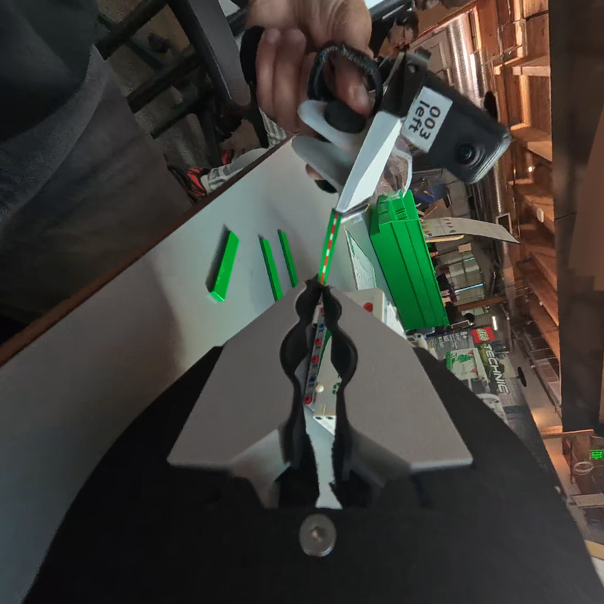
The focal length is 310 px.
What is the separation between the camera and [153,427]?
0.238ft

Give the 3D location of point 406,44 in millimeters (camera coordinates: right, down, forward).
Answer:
(668, -1579, 1992)

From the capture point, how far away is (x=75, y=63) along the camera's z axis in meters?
0.23

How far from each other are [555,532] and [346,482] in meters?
0.18

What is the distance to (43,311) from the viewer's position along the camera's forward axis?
30.2 cm

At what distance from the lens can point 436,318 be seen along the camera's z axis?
70.9 centimetres

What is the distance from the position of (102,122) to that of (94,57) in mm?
59

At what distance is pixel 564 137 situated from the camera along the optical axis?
10.785 feet

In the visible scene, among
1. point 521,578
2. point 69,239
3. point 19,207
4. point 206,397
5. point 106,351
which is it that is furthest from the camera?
point 69,239

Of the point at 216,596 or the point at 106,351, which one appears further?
the point at 106,351

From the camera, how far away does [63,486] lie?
0.09 m

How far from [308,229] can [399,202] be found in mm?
544

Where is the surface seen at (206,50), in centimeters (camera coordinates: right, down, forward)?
(-9.4, -25.4, 34.2)

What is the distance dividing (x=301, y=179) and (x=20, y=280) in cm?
27.0

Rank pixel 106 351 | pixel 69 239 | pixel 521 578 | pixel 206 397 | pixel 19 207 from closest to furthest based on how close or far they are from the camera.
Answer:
pixel 521 578 → pixel 206 397 → pixel 106 351 → pixel 19 207 → pixel 69 239

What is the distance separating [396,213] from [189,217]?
71.7cm

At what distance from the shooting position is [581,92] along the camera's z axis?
305.9 cm

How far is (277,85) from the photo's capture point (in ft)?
0.73

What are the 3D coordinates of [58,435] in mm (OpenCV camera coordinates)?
(-66, 37, 89)

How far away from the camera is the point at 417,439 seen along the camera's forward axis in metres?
0.07

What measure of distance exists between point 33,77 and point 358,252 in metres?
0.41
